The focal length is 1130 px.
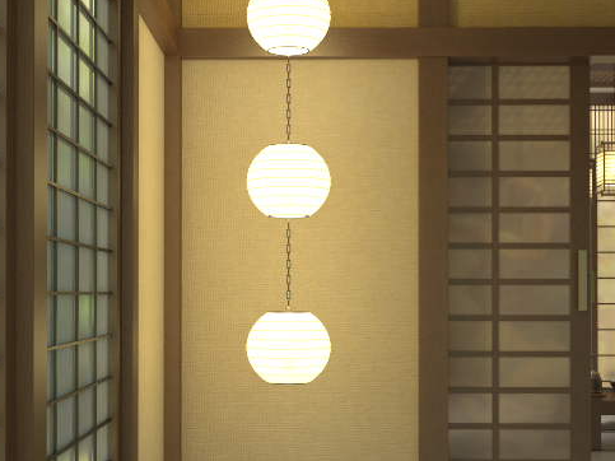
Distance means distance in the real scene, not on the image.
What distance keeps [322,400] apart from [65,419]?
7.80 ft

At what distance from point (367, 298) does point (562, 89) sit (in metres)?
1.44

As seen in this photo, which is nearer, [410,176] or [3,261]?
[3,261]

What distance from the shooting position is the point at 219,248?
5537 millimetres

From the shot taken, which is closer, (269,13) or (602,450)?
(269,13)

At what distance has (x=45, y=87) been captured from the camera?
108 inches

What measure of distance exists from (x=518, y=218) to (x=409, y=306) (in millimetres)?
724

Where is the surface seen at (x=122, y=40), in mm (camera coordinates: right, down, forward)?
(-678, -697, 4169)

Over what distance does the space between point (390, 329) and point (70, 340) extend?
8.00ft

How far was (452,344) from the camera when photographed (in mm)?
5644

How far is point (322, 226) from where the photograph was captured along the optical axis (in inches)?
218

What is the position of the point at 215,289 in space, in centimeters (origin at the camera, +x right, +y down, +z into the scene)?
(-45, 29, 553)

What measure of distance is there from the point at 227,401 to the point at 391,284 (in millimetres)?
989

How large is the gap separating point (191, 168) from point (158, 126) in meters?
0.37

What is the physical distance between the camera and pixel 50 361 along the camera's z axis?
121 inches

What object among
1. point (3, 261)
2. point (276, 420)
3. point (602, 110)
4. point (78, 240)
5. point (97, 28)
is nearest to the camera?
point (3, 261)

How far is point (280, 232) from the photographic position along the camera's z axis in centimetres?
555

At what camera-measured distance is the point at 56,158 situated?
10.3 feet

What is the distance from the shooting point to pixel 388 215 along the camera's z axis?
5.55 m

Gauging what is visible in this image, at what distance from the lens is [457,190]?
18.7 ft

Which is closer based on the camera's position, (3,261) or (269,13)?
(3,261)

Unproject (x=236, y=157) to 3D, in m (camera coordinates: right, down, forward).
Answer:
(-0.35, -0.36, 5.56)

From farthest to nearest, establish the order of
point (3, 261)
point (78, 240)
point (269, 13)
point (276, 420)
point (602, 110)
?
point (602, 110) > point (276, 420) > point (269, 13) > point (78, 240) > point (3, 261)
